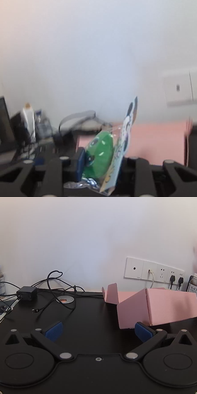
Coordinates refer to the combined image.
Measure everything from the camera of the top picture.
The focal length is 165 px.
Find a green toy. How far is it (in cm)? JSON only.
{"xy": [101, 156], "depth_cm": 12.0}
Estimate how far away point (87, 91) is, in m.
0.620
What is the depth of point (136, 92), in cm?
52.8
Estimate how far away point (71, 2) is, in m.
0.528
